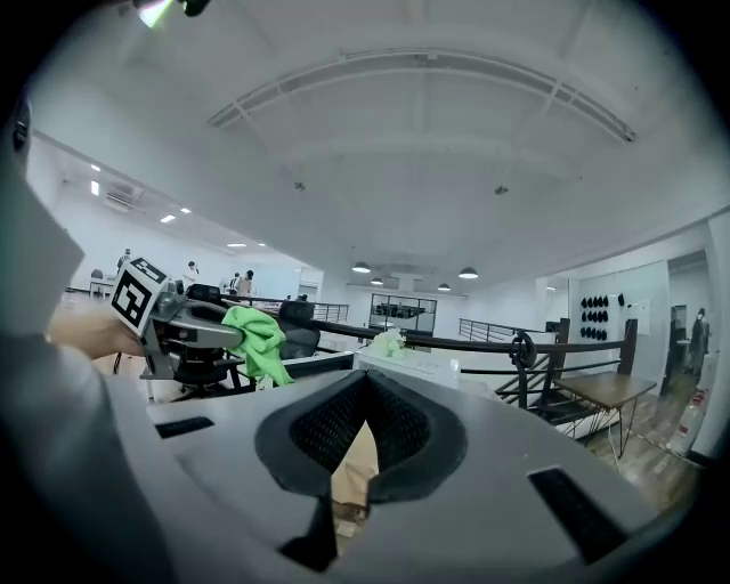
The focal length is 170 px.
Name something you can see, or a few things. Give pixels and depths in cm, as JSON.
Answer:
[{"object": "cloth", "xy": [260, 342], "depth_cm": 21.7}]

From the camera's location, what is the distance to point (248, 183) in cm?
235.5

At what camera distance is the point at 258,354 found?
216 mm

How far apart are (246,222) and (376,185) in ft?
8.947

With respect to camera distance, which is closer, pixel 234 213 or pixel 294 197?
pixel 234 213

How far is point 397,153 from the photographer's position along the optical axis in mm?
2319

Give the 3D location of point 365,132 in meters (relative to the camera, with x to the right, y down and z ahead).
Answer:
(-0.017, -2.263, 2.043)

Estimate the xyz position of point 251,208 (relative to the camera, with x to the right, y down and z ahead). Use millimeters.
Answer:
(-2236, -1516, 2811)

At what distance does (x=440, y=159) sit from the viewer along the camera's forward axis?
225.5 cm

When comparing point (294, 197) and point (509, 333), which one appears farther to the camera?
point (509, 333)

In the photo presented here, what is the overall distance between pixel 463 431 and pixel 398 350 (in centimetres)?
66.9

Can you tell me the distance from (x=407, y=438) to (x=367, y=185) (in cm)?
356.3

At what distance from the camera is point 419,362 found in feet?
2.184

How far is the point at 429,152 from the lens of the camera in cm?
218.9

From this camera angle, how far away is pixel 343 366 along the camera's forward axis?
2.180 ft

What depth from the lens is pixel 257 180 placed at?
242.5 centimetres

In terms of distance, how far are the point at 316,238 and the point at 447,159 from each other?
146.07 inches

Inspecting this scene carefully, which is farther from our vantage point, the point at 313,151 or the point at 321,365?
the point at 313,151
